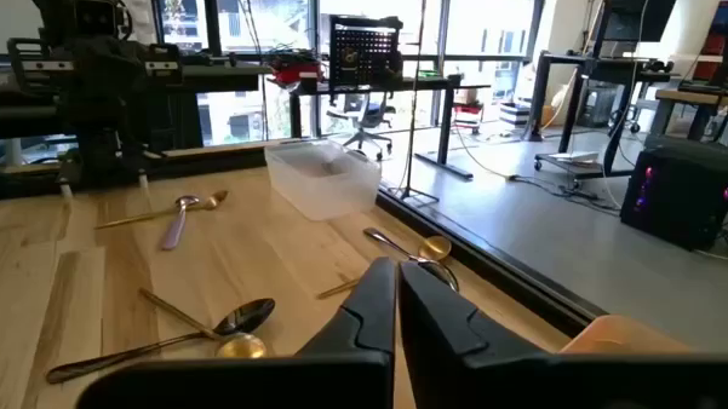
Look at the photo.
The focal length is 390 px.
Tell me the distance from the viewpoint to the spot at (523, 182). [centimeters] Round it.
324
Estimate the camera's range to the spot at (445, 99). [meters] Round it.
3.27
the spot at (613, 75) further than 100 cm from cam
yes
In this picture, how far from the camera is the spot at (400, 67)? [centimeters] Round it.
253
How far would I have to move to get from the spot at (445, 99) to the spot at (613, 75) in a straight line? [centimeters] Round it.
121
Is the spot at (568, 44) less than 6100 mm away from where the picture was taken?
yes
